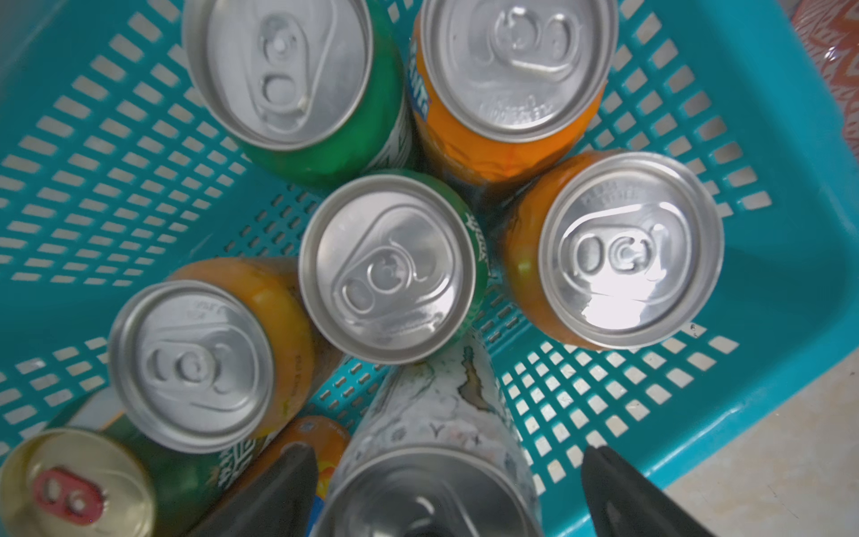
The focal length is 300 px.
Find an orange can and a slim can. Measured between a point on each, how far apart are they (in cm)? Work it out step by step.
Orange can: at (613, 249), depth ≈ 8.4 cm
Slim can: at (395, 258), depth ≈ 8.4 cm
Offset in the image plane ≈ 6.1 cm
Depth offset = 8.4 - 8.4 = 0.0 cm
Straight-line distance = sqrt(offset in the image plane^2 + depth offset^2) = sqrt(6.1^2 + 0.0^2) = 6.1 cm
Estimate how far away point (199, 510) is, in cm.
11.9
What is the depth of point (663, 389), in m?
0.125
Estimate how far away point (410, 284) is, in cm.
8.5
